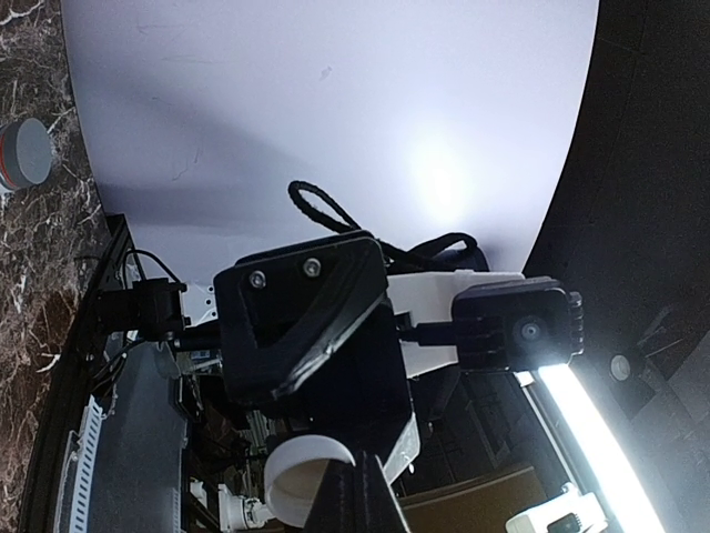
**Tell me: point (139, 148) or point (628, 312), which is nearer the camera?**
point (139, 148)

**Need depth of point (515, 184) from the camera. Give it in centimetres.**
77.9 cm

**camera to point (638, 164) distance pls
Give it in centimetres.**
194.7 cm

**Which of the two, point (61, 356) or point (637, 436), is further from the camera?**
point (637, 436)

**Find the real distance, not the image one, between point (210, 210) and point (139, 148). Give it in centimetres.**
17.9 cm

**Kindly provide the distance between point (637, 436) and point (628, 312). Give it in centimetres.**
81.2 cm

